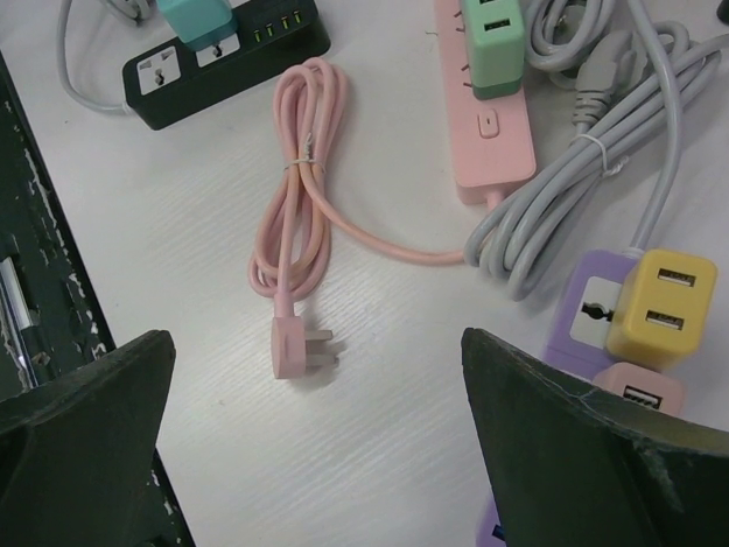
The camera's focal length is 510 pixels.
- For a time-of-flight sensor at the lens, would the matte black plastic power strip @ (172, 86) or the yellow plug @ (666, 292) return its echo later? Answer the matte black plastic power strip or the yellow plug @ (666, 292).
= the matte black plastic power strip
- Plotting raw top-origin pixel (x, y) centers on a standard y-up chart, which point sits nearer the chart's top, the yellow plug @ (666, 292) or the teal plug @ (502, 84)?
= the yellow plug
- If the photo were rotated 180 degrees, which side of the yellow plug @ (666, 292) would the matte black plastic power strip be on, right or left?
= right
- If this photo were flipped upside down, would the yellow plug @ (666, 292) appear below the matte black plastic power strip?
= no
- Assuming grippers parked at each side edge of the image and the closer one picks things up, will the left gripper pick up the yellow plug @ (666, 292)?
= no
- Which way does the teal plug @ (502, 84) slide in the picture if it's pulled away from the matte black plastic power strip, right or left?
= right
